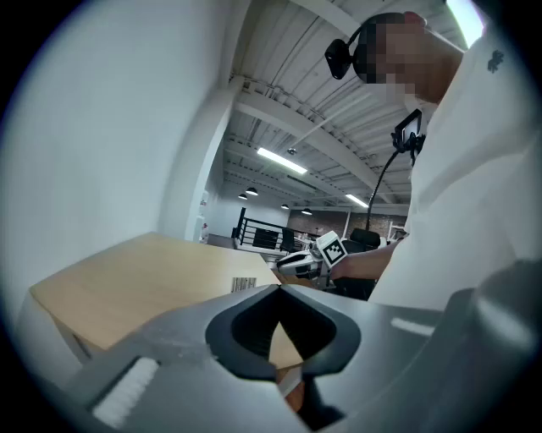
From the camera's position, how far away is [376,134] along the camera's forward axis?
182.4cm

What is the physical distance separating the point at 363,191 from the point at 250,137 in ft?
13.414

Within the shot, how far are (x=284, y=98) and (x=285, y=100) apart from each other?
0.057 meters

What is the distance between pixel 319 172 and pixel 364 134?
1996 mm

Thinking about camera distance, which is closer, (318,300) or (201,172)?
(318,300)

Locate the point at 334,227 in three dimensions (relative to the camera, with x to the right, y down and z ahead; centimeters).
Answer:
(233.3, 40.2, 463.8)

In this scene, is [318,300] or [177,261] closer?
[318,300]

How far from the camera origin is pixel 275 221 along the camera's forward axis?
4.907 meters

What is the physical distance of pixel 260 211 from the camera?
4.758 meters

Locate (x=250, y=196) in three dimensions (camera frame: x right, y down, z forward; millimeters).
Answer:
(-850, -773, 4640)

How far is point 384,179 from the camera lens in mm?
2960

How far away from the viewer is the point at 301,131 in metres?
1.993

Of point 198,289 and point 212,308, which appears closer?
point 212,308

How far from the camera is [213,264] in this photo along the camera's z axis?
72.6cm

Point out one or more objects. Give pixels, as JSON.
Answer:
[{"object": "table", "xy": [128, 280]}, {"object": "holder", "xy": [244, 283]}]

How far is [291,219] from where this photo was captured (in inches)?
190.25

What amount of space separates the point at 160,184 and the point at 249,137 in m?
2.803

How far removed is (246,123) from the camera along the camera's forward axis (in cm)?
248.3
